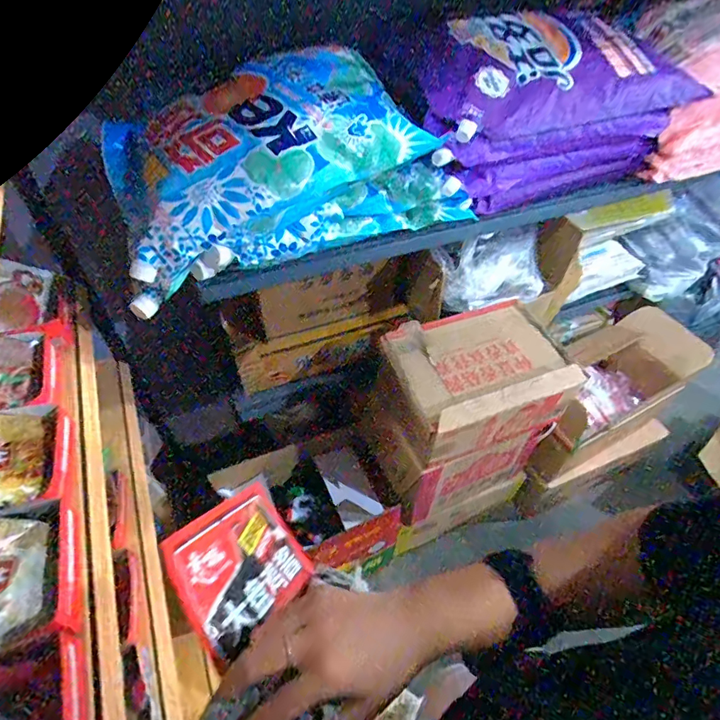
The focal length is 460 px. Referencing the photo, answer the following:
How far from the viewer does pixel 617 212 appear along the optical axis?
3.477 ft

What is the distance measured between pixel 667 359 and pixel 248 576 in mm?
1278

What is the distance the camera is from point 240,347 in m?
0.997

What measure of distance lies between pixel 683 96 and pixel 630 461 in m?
0.872

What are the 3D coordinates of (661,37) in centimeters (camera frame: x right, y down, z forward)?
(51.4, -55.1, 78.0)

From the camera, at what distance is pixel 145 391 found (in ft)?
3.538

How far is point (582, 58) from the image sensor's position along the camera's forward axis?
79.2 cm

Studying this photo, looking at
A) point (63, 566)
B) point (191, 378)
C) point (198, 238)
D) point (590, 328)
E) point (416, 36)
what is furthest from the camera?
point (590, 328)

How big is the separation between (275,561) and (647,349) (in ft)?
3.988

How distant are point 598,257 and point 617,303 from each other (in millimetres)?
208

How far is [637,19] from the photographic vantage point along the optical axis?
717 millimetres

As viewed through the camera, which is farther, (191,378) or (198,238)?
(191,378)

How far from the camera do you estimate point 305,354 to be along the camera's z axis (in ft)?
3.351

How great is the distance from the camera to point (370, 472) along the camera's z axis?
1060 millimetres

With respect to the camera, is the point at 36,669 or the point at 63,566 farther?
the point at 63,566

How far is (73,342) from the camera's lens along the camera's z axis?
2.616ft

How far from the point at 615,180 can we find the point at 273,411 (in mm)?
901

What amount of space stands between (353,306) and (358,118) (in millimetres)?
376

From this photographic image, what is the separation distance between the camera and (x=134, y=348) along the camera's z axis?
1.031 metres

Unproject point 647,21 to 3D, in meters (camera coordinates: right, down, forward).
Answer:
(0.453, -0.533, 0.721)

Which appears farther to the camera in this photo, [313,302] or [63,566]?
[313,302]

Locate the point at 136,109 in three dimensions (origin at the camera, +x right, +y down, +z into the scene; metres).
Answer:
(-0.377, -0.423, 0.773)

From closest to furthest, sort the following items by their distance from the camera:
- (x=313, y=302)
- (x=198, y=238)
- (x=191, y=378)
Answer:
(x=198, y=238) → (x=313, y=302) → (x=191, y=378)
